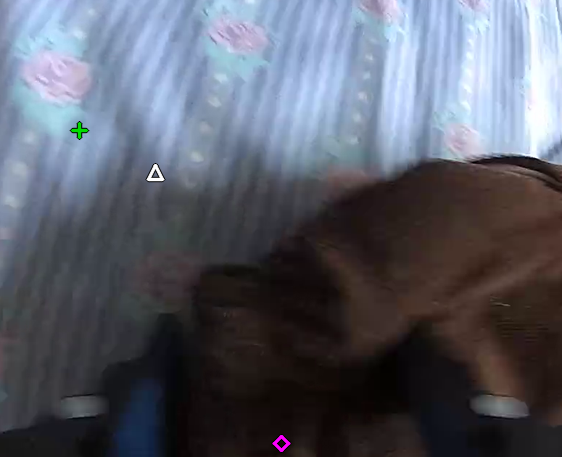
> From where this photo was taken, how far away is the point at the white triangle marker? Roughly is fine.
around 12 centimeters
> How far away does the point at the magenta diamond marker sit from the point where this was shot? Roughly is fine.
around 9 centimeters
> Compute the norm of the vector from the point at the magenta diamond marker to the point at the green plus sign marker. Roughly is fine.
around 10 centimeters
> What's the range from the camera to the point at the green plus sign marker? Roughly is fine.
around 11 centimeters
